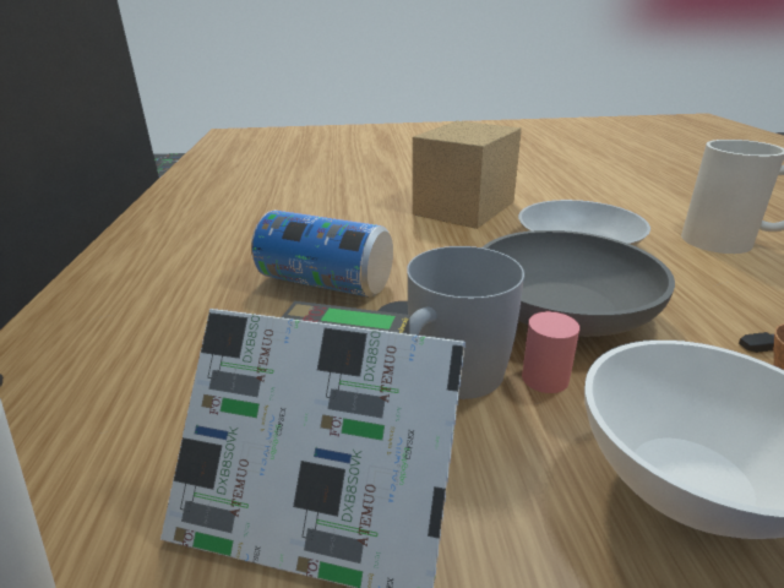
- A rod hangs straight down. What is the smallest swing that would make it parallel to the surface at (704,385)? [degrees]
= 30
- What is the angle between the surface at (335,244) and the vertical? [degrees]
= 44
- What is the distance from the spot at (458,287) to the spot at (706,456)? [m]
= 0.190
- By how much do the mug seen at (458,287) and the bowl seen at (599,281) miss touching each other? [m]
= 0.014
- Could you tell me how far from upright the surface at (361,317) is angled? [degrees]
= 90
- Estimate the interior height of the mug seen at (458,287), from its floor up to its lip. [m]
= 0.080
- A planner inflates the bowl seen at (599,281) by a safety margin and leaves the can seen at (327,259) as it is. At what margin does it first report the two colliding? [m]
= 0.082
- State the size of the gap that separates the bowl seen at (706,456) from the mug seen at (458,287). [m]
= 0.058
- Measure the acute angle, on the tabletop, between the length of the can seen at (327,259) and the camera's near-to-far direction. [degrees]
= 66
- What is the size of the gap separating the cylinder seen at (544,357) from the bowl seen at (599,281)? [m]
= 0.007
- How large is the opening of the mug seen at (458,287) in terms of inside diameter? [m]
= 0.075
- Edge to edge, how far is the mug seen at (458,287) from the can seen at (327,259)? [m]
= 0.078
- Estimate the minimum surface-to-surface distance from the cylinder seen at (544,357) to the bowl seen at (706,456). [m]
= 0.033
